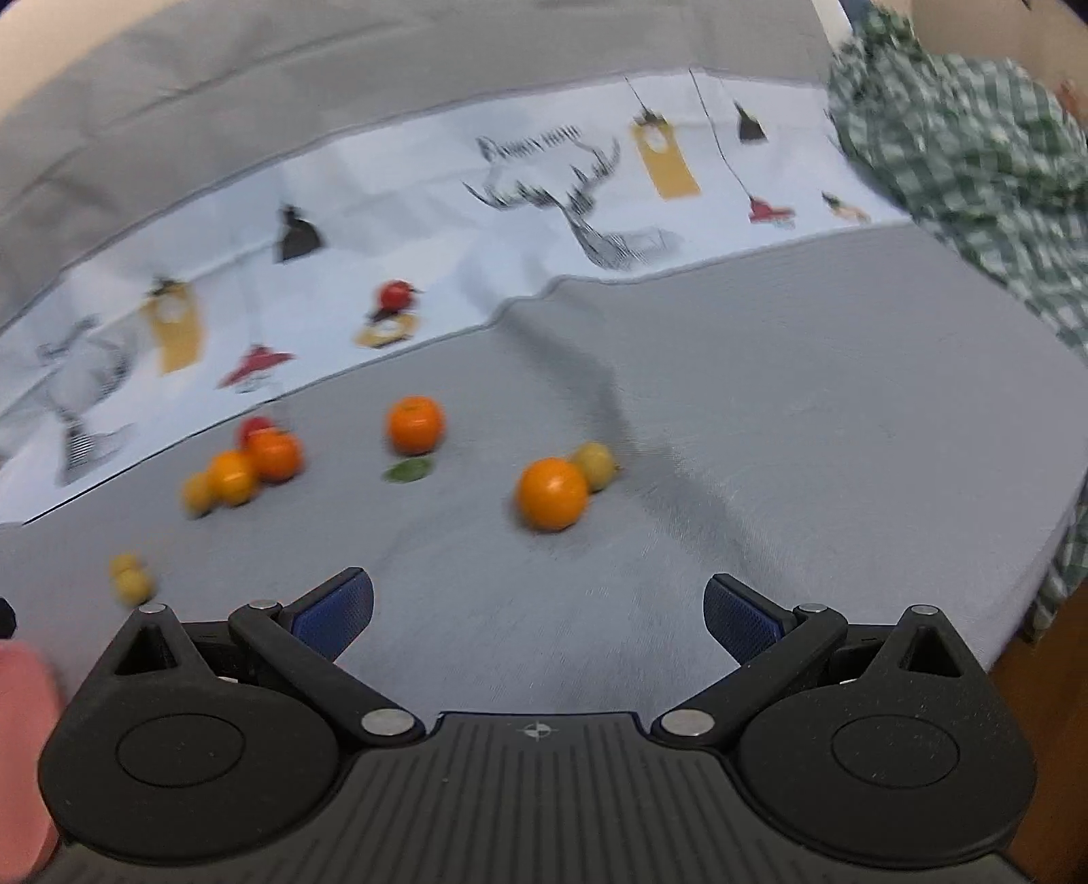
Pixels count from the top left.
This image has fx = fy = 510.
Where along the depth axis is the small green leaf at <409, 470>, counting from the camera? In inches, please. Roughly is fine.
It's roughly 13 in from the lens.
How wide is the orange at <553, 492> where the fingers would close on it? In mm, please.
Maybe 38 mm.
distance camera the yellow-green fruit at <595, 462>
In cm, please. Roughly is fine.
It's roughly 28 cm from the lens.
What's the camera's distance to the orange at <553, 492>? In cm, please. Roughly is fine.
It's about 26 cm away.
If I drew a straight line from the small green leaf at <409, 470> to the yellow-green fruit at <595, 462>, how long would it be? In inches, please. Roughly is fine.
I'd say 5 in.
